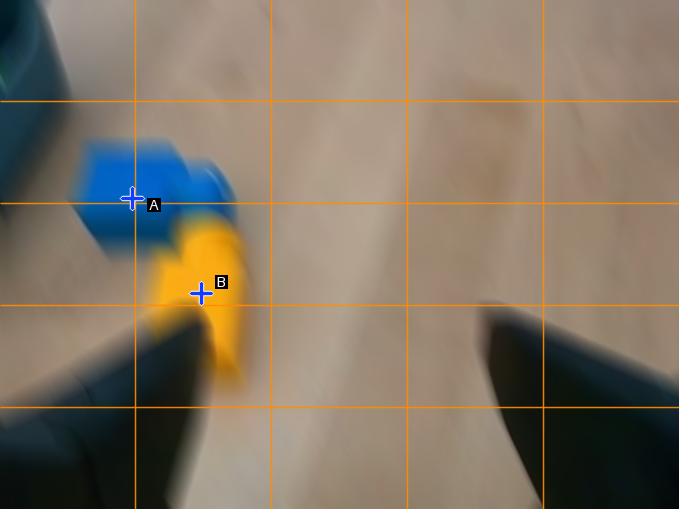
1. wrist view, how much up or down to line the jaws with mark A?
Up by 0.3 cm
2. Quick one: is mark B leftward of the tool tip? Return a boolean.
True
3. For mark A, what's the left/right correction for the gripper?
Left by 7.6 cm
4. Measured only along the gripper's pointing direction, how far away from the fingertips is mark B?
7.8 cm
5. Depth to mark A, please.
21.2 cm
